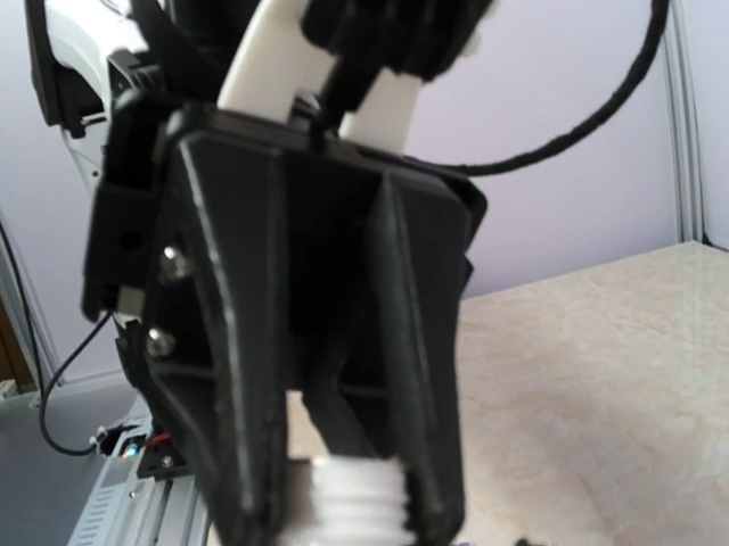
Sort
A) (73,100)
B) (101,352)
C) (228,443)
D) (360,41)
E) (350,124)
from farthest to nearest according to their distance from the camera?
1. (101,352)
2. (73,100)
3. (350,124)
4. (360,41)
5. (228,443)

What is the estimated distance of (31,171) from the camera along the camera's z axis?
72.8cm

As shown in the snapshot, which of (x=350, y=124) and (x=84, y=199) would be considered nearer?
(x=350, y=124)

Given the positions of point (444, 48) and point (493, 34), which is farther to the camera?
point (493, 34)

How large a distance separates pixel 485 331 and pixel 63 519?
50.6 centimetres

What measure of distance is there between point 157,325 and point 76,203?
28.32 inches

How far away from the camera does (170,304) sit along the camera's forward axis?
12.4cm

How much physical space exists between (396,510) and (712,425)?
1.491 feet

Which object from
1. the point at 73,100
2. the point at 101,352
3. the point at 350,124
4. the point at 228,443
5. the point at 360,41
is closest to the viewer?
the point at 228,443

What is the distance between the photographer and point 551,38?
30.40 inches

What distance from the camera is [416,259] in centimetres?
11.7

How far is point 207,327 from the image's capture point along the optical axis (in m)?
0.10

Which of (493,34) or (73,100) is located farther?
(493,34)

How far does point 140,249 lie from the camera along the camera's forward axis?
13.8 cm

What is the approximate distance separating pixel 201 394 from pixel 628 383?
19.54 inches

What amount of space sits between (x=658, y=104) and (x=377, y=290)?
0.88 metres

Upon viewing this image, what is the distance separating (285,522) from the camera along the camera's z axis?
0.08m

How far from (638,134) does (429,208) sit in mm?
837

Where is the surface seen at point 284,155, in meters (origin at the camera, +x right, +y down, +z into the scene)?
(-0.016, -0.025, 0.123)

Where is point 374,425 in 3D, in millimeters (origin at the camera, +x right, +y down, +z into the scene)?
(3, 33, 124)

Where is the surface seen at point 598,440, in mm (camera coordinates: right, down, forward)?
(198, 139, 450)

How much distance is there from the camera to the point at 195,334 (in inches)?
5.10

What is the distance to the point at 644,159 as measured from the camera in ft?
2.76
